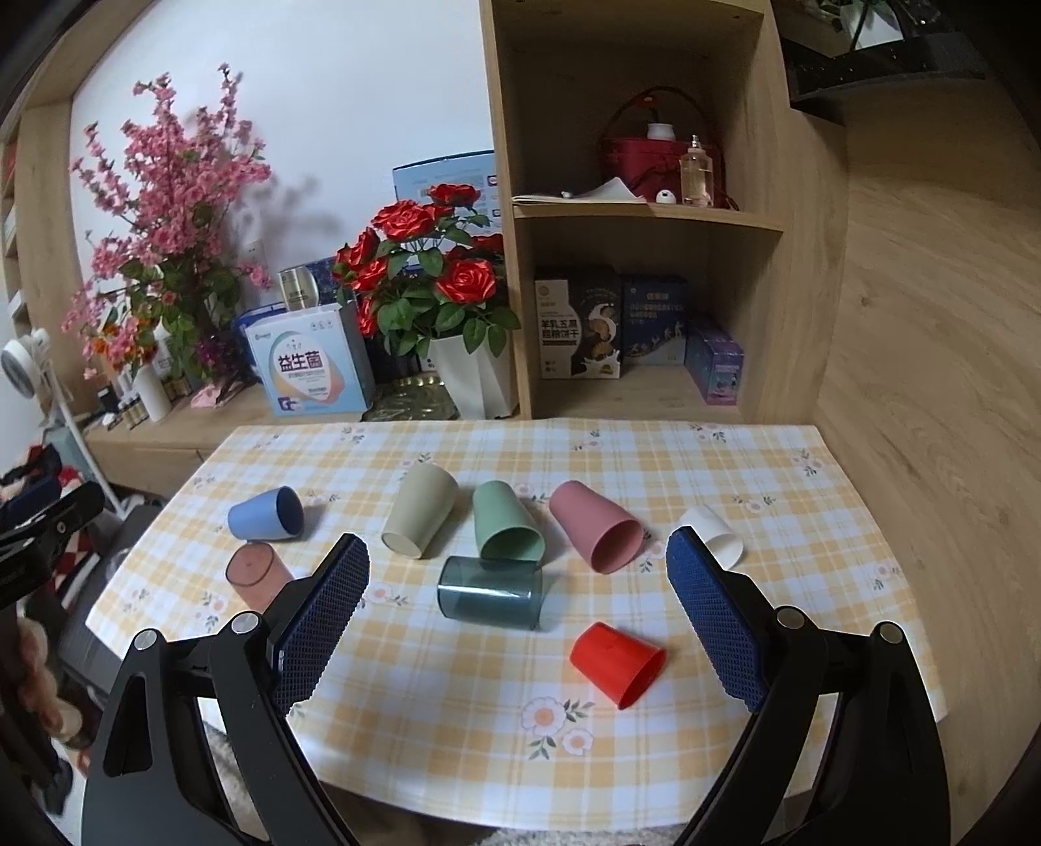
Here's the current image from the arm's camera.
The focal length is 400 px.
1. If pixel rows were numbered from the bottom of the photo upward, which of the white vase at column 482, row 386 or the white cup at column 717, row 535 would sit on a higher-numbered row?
the white vase
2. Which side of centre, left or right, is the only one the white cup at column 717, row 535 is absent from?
left
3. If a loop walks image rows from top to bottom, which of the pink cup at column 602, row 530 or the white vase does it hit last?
the pink cup
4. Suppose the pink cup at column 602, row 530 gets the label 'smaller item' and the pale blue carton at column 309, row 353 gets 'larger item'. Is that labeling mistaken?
no
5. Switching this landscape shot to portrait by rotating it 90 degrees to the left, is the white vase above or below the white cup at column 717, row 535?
below
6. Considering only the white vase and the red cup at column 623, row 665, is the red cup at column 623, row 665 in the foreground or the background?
the foreground
